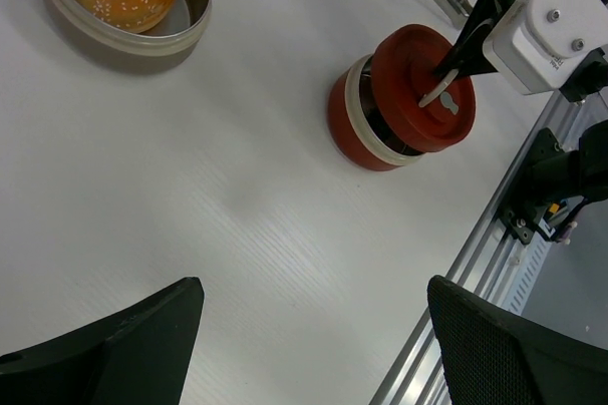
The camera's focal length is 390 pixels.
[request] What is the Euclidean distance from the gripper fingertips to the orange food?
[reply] 25.5 centimeters
